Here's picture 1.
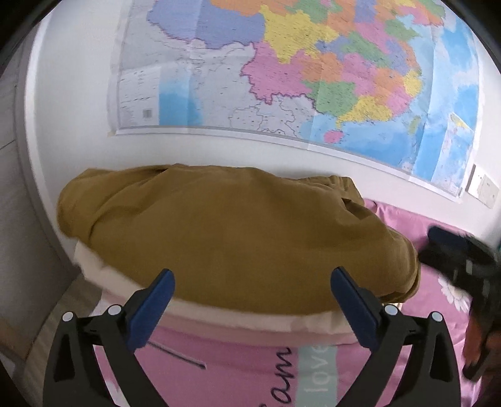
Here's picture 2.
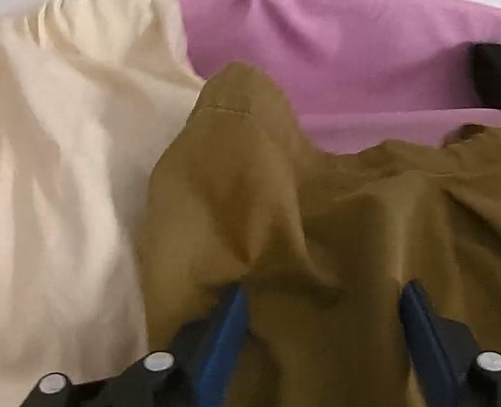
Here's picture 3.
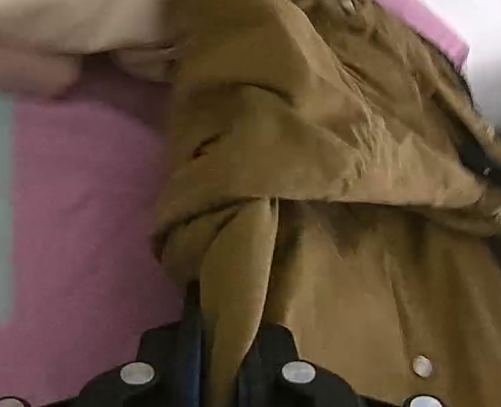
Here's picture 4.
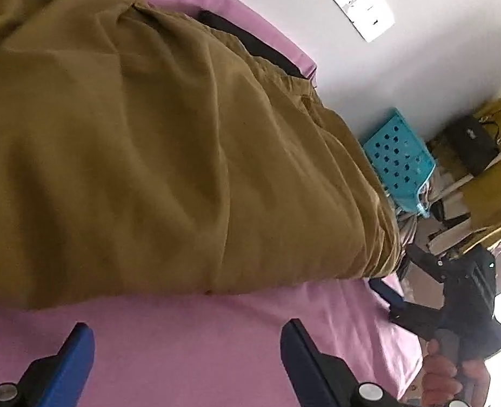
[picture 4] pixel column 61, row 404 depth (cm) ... 6.4
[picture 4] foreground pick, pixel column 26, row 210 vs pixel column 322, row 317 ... pixel column 26, row 210
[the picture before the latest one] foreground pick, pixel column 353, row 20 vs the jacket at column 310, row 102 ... jacket at column 310, row 102
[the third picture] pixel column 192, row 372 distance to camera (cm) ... 8.2
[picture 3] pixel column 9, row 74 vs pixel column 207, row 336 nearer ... pixel column 207, row 336
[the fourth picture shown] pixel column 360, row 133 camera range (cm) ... 92.1
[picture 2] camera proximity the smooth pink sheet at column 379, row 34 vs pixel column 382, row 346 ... pixel column 382, row 346
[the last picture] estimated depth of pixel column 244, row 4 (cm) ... 43.0
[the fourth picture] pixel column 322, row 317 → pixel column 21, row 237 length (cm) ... 21.7
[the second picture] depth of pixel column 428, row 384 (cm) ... 7.2
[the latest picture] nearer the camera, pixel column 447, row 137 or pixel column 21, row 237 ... pixel column 21, row 237
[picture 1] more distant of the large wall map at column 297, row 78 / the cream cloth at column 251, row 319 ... large wall map
